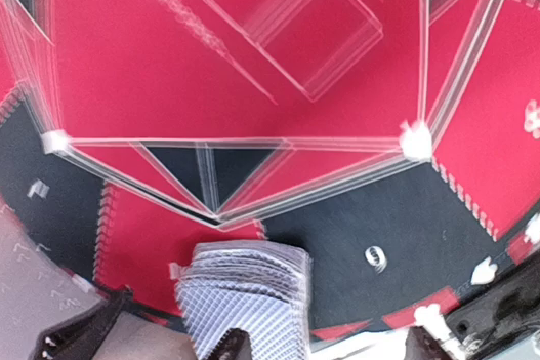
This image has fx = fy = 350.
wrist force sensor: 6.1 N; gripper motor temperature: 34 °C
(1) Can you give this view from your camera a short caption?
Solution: Checked cloth on a patterned surface
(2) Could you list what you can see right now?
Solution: Patterned surface, checked cloth-like item, dark gripper parts
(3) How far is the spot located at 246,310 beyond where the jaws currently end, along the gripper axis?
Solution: 5.2 cm
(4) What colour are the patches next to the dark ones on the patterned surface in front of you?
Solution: Pinkish red
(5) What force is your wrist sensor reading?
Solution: My wrist force sensor reads 6.1 N.
